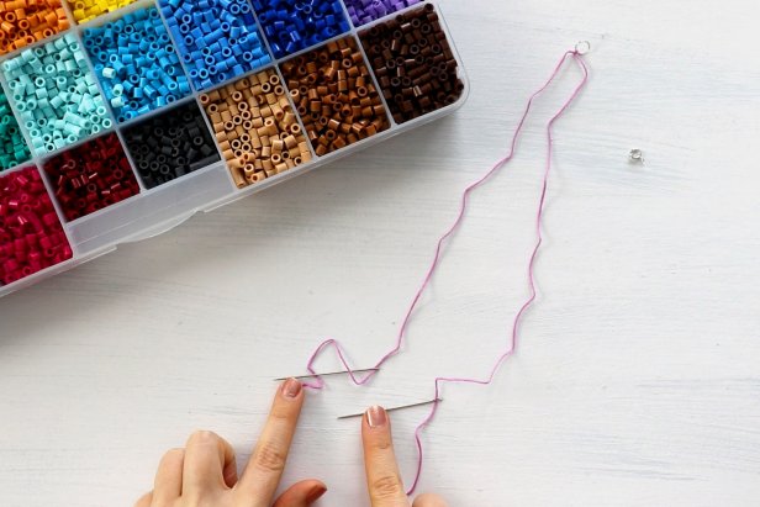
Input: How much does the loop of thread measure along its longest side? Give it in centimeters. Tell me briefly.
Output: Maybe 19.0 cm.
